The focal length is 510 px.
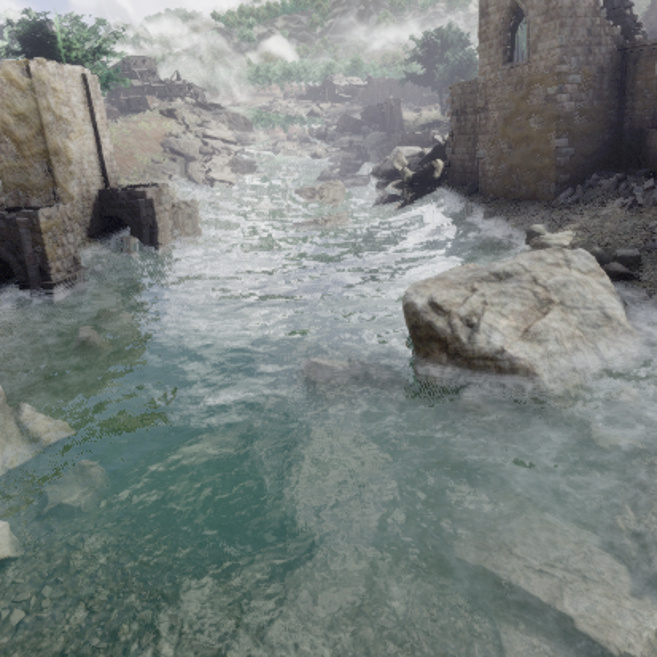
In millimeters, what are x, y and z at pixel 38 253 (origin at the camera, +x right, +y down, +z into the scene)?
(-12062, -3146, 20291)

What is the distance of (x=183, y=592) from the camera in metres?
9.54

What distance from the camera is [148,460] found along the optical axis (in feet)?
41.7

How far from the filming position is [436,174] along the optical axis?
36.5 m

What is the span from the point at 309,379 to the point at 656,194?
53.5ft

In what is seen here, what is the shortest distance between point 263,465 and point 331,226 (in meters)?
22.3

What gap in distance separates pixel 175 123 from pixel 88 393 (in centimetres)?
6234

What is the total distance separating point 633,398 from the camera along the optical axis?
12.6 m

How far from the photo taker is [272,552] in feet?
34.0

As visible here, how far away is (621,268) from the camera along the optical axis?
55.5 feet

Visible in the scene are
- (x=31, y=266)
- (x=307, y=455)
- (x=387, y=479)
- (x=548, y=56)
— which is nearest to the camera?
(x=387, y=479)

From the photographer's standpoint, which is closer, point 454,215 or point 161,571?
point 161,571

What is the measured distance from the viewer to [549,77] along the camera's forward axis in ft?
77.7

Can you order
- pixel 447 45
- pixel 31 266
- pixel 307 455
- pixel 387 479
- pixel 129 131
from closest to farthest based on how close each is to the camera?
pixel 387 479 → pixel 307 455 → pixel 31 266 → pixel 129 131 → pixel 447 45

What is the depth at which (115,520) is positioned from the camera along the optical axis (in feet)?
35.9

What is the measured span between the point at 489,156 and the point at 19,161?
81.3 ft

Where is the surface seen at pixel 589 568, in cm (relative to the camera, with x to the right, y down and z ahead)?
(425, 386, 916)

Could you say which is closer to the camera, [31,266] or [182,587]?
[182,587]

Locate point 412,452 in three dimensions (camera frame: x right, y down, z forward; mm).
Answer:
(1980, 2890, 12787)

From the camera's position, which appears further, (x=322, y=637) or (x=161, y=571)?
(x=161, y=571)

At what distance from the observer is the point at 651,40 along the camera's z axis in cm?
2281

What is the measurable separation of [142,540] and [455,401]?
7562 mm

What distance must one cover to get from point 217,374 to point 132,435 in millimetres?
3593
